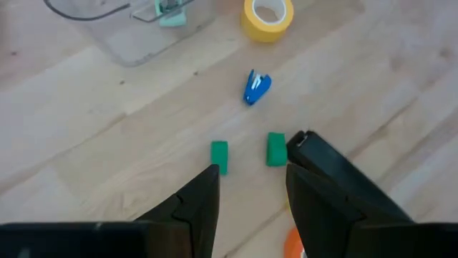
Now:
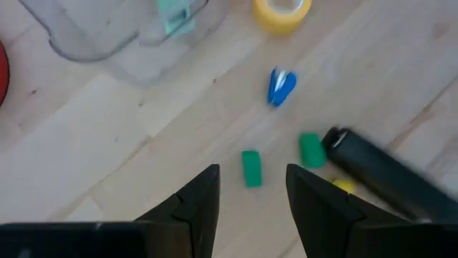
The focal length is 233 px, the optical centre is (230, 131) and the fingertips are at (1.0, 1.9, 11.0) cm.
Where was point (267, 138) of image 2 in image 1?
[237, 133]
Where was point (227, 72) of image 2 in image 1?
[209, 68]
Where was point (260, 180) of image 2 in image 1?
[226, 169]
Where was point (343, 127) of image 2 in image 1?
[309, 129]
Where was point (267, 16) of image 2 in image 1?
[252, 22]
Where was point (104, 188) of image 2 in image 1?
[68, 160]
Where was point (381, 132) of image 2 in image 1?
[342, 140]
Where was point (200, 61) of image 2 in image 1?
[185, 52]
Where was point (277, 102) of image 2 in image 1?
[251, 101]
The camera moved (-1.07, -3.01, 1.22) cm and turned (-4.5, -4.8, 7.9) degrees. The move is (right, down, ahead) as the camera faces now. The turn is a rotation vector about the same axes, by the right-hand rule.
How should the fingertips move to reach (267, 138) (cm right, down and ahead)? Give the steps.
Match in image 1: (237, 133)
Lens distortion: small
Corrected for the turn = (237, 133) rotated by (4.5, 4.8, -7.9) degrees = (256, 112)
Shift in y = 112 - 138 = -26 px
Pixels from centre = 112 - 131 = -19 px
Depth = (focal length * move down - pixels from centre * move ahead) / shift = (233 * (-3.01) - (-19) * 1.22) / (-26) = (-701.33 - (-23.18)) / (-26) = -678.15 / (-26) = 26.1 cm
Right of the camera = (x - centre x) * depth / focal length = (267 - 230) * 26.1 / 233 = 4.1 cm
Down from the camera = (y - centre y) * depth / focal length = (138 - 131) * 26.1 / 233 = 0.8 cm
From the fingertips = (right, down, depth) - fingertips = (4.1, 0.8, 26.1) - (1.0, 1.9, 11.0) = (3.1, -1.1, 15.1) cm
Between the fingers? no
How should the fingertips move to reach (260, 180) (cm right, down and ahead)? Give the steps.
Match in image 1: (226, 169)
Lens distortion: small
Corrected for the turn = (226, 169) rotated by (4.5, 4.8, -7.9) degrees = (249, 149)
Shift in y = 149 - 180 = -31 px
Pixels from centre = 149 - 131 = 18 px
Depth = (focal length * move down - pixels from centre * move ahead) / shift = (233 * (-3.01) - 18 * 1.22) / (-31) = (-701.33 - 21.96) / (-31) = -723.29 / (-31) = 23.3 cm
Right of the camera = (x - centre x) * depth / focal length = (260 - 230) * 23.3 / 233 = 3.0 cm
Down from the camera = (y - centre y) * depth / focal length = (180 - 131) * 23.3 / 233 = 4.9 cm
From the fingertips = (right, down, depth) - fingertips = (3.0, 4.9, 23.3) - (1.0, 1.9, 11.0) = (2.0, 3.0, 12.3) cm
Between the fingers? no
